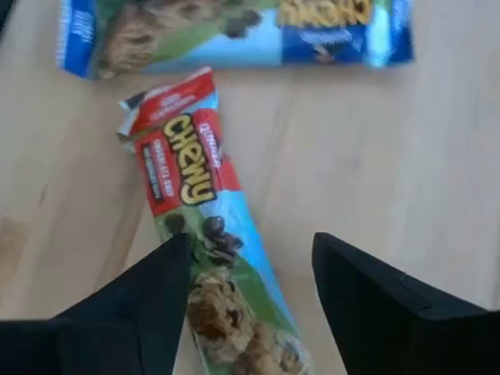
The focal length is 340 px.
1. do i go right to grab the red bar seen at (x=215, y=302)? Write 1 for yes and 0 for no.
0
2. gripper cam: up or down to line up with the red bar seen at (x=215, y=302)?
Down.
